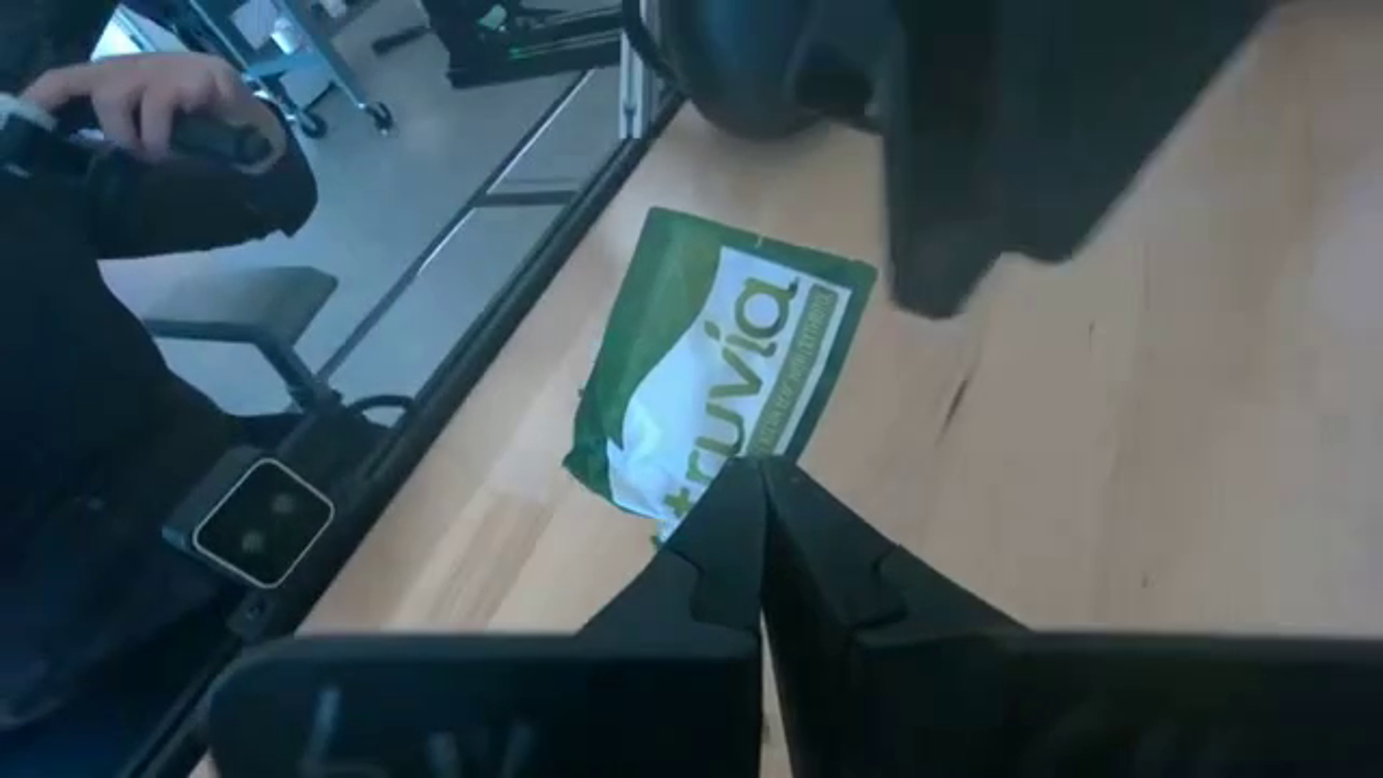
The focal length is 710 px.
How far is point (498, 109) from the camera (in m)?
2.834
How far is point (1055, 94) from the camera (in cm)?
9.0
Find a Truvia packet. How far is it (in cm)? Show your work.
Pixel: (714, 370)
Edges: (657, 524), (764, 239)
Span in the image = √((764 - 657)² + (524 - 239)²) = 304 px
Actual span ≈ 4.9 cm
Distance from the camera = focal length · actual span / span in the image = 710 · 4.9 / 304 = 11.4 cm
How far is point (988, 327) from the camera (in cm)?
26.6
